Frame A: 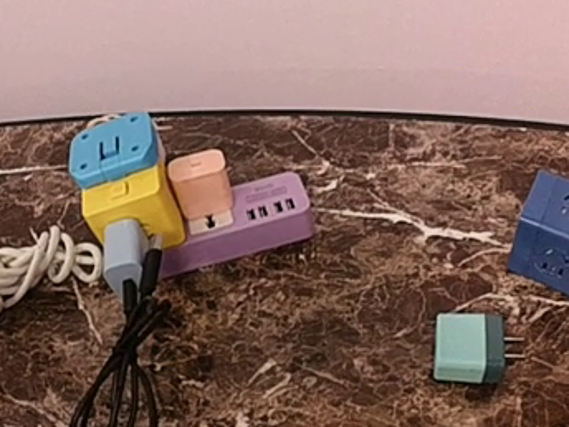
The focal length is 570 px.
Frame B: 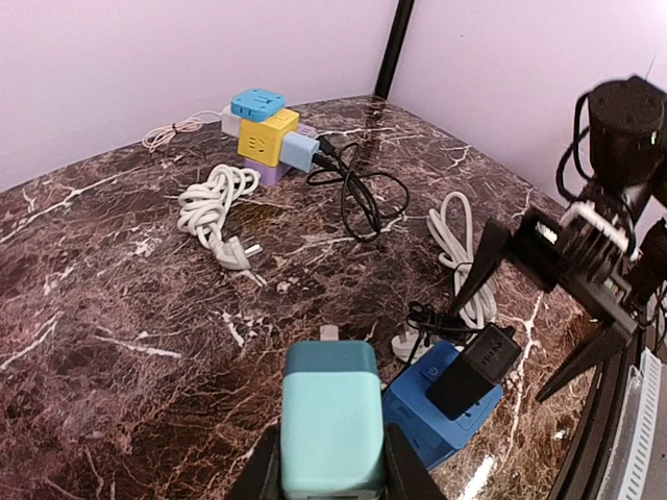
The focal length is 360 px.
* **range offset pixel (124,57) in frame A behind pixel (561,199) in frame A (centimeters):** 23
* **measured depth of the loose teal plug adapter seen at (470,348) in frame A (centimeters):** 34
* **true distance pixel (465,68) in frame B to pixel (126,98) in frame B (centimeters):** 74
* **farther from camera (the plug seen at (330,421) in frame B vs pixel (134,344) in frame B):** pixel (134,344) in frame B
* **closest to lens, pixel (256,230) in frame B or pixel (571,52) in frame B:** pixel (256,230) in frame B
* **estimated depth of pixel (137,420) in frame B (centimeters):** 23
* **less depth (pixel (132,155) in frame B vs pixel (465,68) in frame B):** pixel (132,155) in frame B
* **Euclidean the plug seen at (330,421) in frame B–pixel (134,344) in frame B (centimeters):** 26
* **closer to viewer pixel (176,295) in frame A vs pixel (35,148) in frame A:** pixel (176,295) in frame A
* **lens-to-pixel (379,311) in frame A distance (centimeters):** 40
